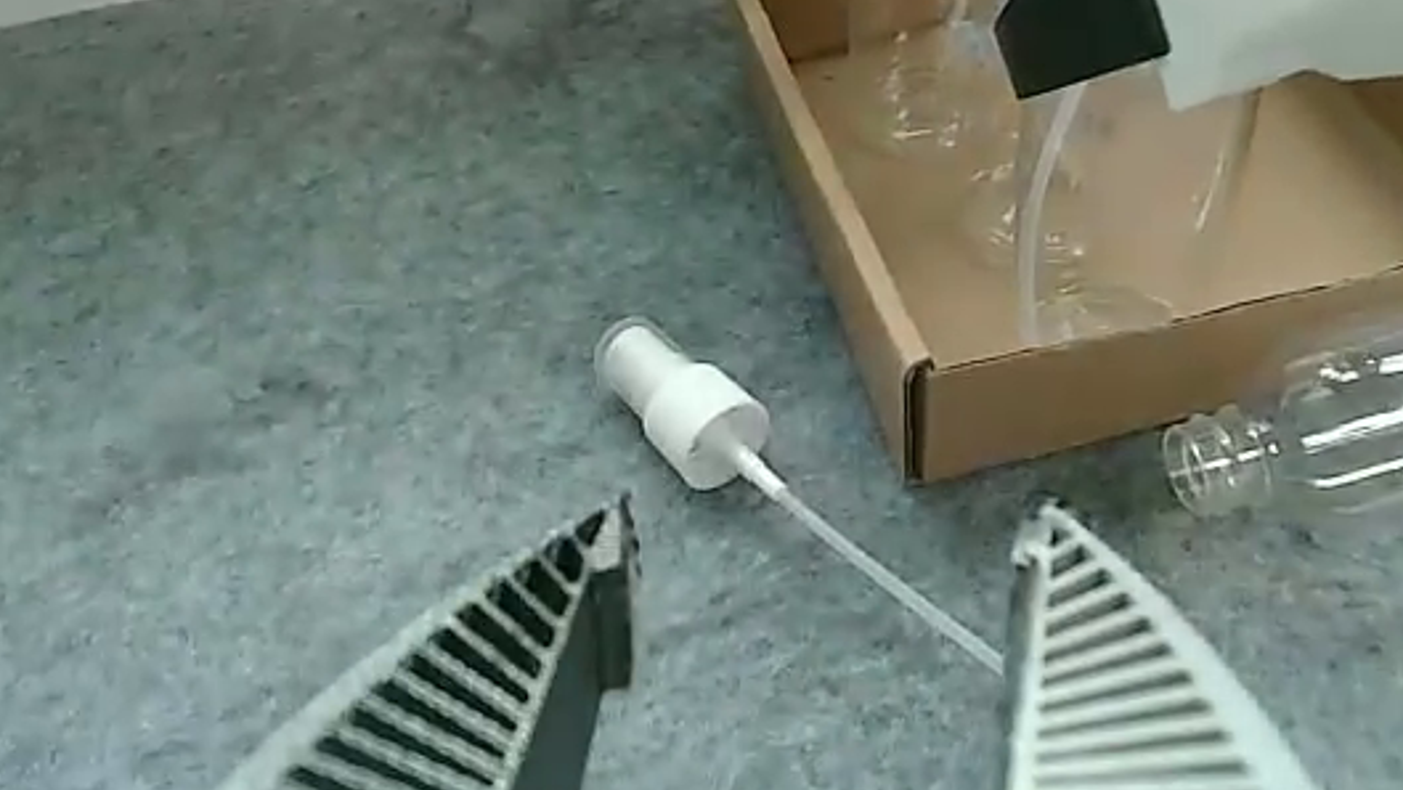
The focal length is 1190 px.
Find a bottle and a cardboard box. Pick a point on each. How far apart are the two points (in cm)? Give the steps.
Bottle: pixel (1385, 412), depth ≈ 23.4 cm
Cardboard box: pixel (1372, 202), depth ≈ 28.3 cm
Difference across the image ≈ 5.4 cm
Depth difference = 28.3 − 23.4 = 4.9 cm
Distance = √(difference across the image² + depth difference²) = √(5.4² + 4.9²) = 7.3 cm
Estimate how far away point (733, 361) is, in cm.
28.3
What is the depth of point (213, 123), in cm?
37.4
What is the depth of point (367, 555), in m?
0.264
